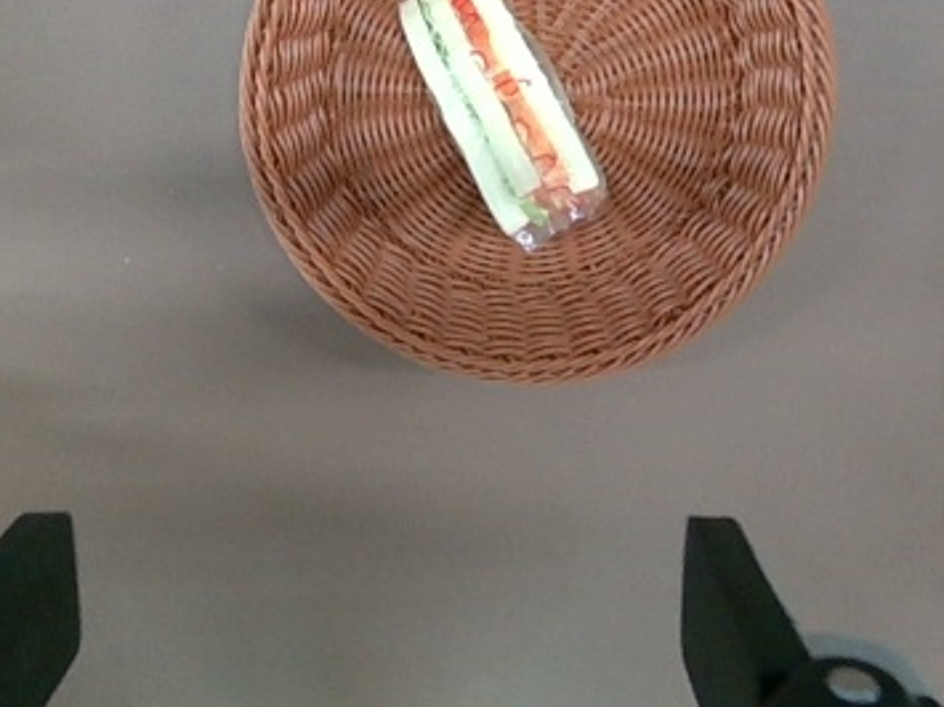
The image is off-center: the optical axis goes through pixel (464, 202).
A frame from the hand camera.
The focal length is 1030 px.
Camera-frame coordinates of the sandwich (x right, y down, z forward), in inches?

[0.7, -1.8, 18.5]

